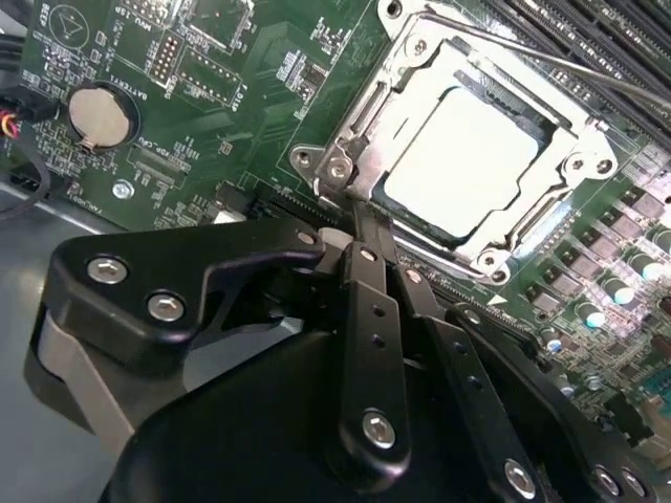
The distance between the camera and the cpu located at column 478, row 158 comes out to six inches.
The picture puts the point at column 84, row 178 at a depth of six inches.
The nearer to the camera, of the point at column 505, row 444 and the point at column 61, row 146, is the point at column 505, row 444.
